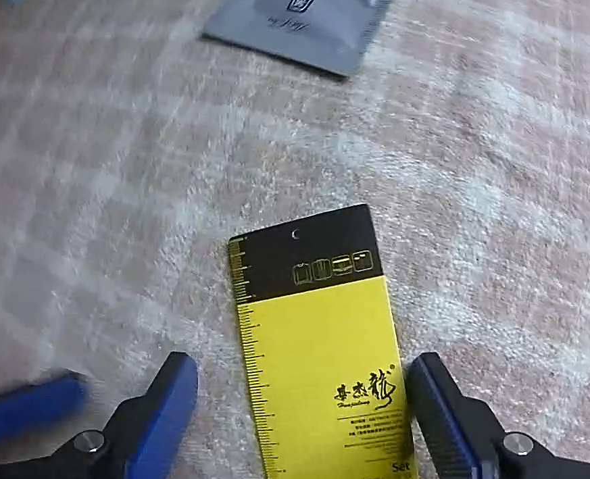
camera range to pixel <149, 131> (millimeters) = 170
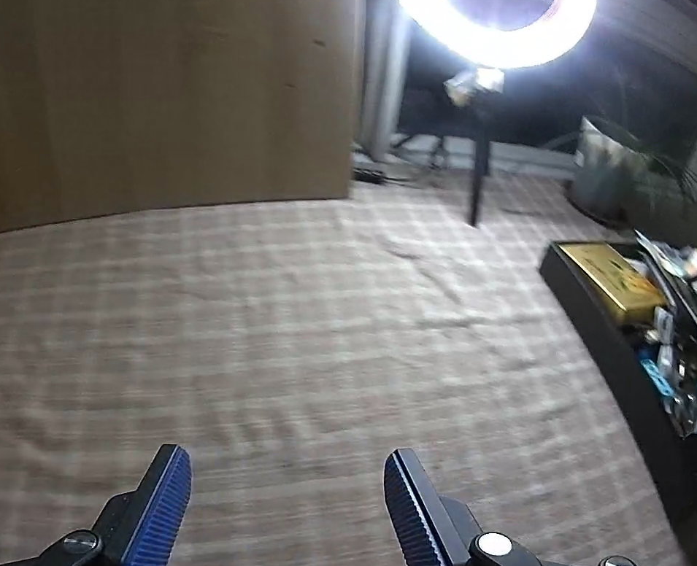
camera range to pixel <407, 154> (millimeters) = 733
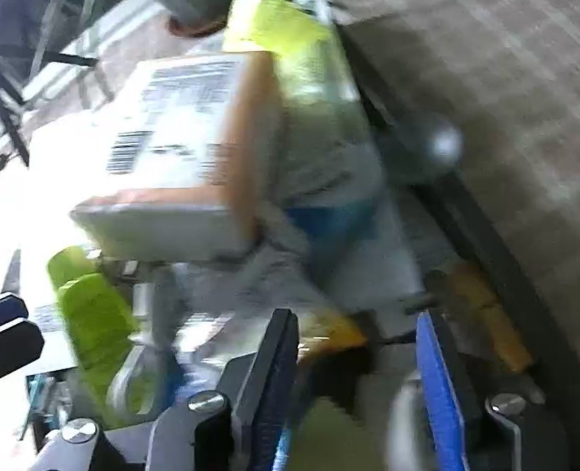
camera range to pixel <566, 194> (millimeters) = 202
